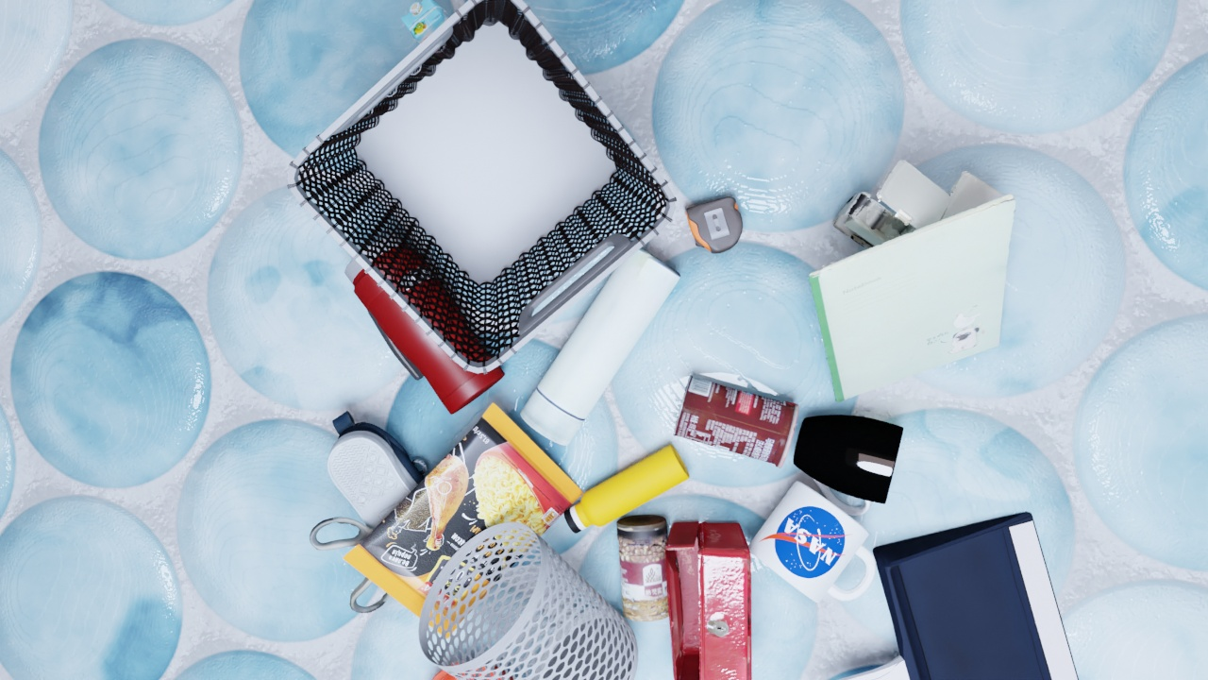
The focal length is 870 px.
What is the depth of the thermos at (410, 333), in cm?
97.9
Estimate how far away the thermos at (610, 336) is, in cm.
95.4
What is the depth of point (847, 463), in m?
0.881
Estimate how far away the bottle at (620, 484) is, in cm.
96.6
